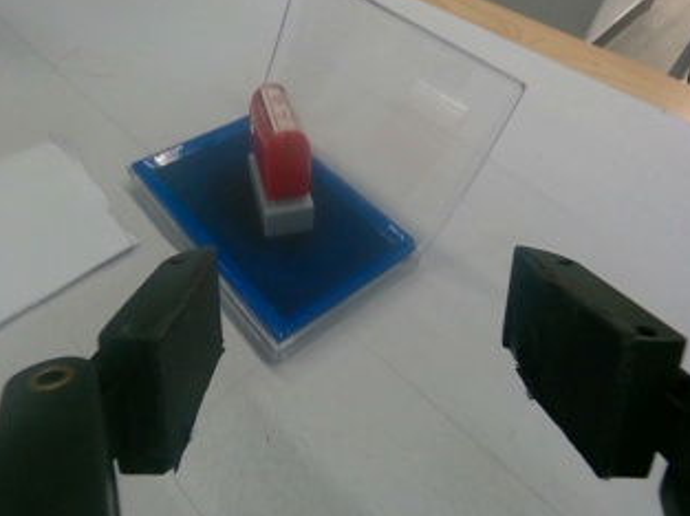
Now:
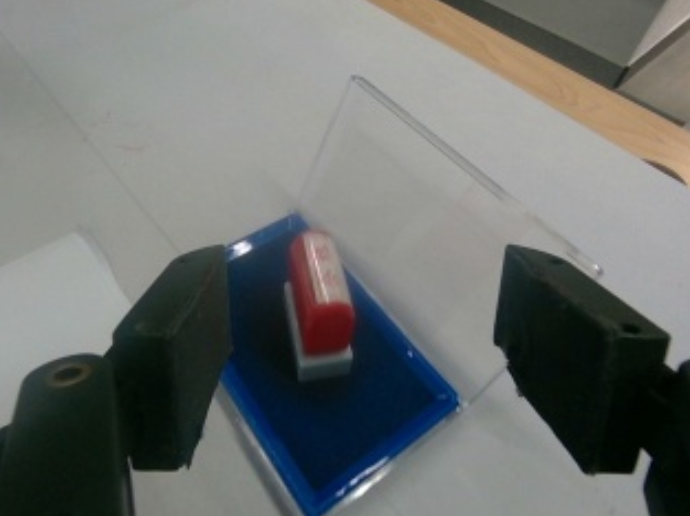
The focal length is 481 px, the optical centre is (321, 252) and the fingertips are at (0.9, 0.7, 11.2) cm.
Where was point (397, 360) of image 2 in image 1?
[357, 216]
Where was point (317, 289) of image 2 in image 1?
[274, 123]
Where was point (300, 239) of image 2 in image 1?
[258, 91]
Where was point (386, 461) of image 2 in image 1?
[349, 294]
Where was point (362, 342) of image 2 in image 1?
[323, 200]
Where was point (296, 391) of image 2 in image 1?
[264, 249]
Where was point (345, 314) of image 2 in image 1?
[301, 142]
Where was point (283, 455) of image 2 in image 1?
[254, 293]
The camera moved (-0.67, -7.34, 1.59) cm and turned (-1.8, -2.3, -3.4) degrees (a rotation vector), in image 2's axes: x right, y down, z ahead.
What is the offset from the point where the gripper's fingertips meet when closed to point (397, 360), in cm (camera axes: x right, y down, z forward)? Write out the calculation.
In image 1: (357, 216)
Lens distortion: small
With the camera's turn undone = (357, 216) rotated by (1.8, 2.3, 3.4) degrees = (379, 203)
Parallax in y = 203 - 360 = -157 px
Pixels from centre = 203 - 252 = -49 px
Depth = (focal length · move down - pixels from centre · move ahead) / parallax = (481 · (-7.34) - (-49) · 1.59) / (-157) = (-3530.54 - (-77.91)) / (-157) = -3452.63 / (-157) = 22.0 cm
Right of the camera = (x - centre x) · depth / focal length = (397 - 321) · 22.0 / 481 = 3.5 cm
Down from the camera = (y - centre y) · depth / focal length = (360 - 252) · 22.0 / 481 = 4.9 cm
From the fingertips = (right, down, depth) - fingertips = (3.5, 4.9, 22.0) - (0.9, 0.7, 11.2) = (2.6, 4.2, 10.8) cm
Between the fingers? no
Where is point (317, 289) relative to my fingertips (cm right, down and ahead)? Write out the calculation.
In image 1: (274, 123)
Lens distortion: small
With the camera's turn undone = (274, 123) rotated by (1.8, 2.3, 3.4) degrees = (301, 105)
Parallax in y = 105 - 289 = -184 px
Pixels from centre = 105 - 252 = -147 px
Depth = (focal length · move down - pixels from centre · move ahead) / parallax = (481 · (-7.34) - (-147) · 1.59) / (-184) = (-3530.54 - (-233.73)) / (-184) = -3296.81 / (-184) = 17.9 cm
Right of the camera = (x - centre x) · depth / focal length = (317 - 321) · 17.9 / 481 = -0.1 cm
Down from the camera = (y - centre y) · depth / focal length = (289 - 252) · 17.9 / 481 = 1.4 cm
From the fingertips = (right, down, depth) - fingertips = (-0.1, 1.4, 17.9) - (0.9, 0.7, 11.2) = (-1.0, 0.7, 6.7) cm
Between the fingers? no
